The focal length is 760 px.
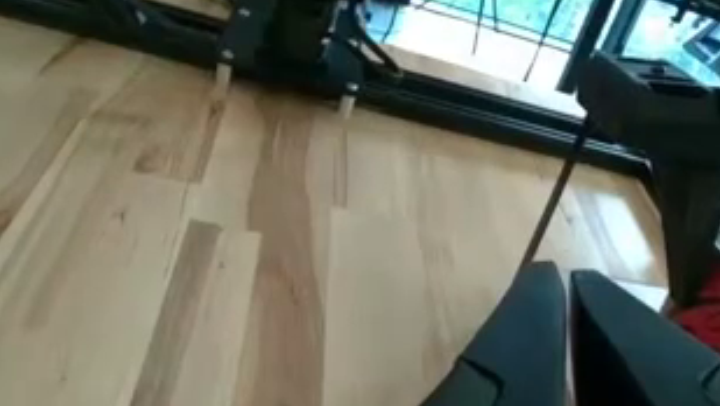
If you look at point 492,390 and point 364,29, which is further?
point 364,29

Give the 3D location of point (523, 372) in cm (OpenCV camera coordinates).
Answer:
(1.5, 1.6, 7.0)

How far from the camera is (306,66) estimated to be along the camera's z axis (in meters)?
0.686

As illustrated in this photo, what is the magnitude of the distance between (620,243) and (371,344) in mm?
281

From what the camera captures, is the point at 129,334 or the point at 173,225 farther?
the point at 173,225

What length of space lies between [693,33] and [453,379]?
3.815m

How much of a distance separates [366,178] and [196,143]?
127 mm

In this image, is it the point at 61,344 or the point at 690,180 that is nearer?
the point at 690,180

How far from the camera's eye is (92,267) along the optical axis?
445 millimetres

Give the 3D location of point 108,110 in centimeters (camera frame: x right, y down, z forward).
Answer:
(-17.6, -6.7, 58.5)

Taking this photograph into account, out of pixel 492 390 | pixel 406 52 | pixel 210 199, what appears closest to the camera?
pixel 492 390

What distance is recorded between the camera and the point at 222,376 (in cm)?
40.2

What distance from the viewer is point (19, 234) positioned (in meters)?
0.453

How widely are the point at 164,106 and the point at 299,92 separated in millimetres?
129

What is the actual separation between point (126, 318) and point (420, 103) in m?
0.374

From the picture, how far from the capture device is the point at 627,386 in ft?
0.229

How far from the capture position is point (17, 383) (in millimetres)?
371

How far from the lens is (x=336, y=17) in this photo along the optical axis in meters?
0.717

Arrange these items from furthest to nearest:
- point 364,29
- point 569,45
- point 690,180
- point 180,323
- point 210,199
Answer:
point 569,45
point 364,29
point 210,199
point 180,323
point 690,180

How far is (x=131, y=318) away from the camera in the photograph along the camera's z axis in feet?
1.376

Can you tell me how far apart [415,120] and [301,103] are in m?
0.109

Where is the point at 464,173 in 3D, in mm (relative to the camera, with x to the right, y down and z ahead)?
(93, -26, 654)

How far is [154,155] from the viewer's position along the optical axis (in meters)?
0.551
